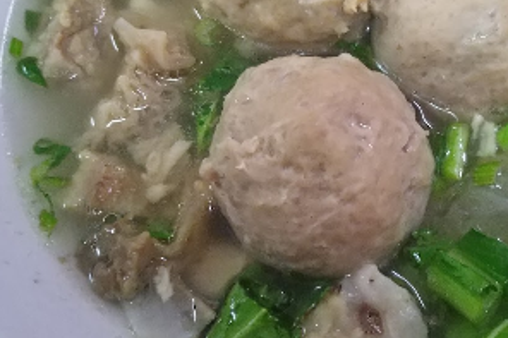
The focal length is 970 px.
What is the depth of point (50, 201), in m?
0.208
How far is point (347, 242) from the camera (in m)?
0.192
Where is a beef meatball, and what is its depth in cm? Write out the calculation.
Location: (320, 165)
Edge pixels: (237, 83), (399, 244)
Span in the image = sqrt((399 - 237)^2 + (244 - 83)^2) = 228 px
Real span: about 4.5 cm
Depth = focal length * real span / span in the image = 970 * 4.5 / 228 = 19.1 cm
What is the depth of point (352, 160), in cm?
18.8
